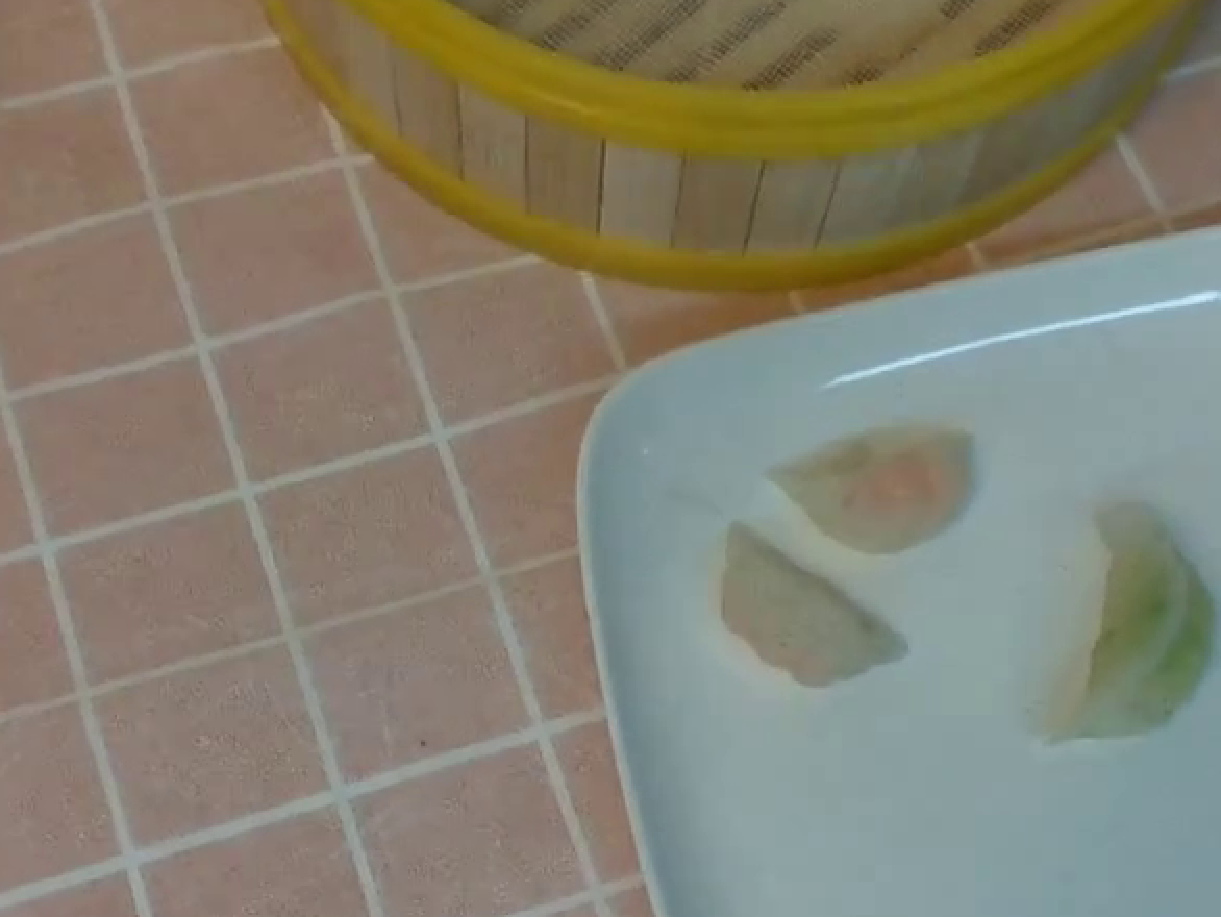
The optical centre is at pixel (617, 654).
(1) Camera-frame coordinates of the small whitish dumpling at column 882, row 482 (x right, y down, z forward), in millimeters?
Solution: (63, -41, 443)
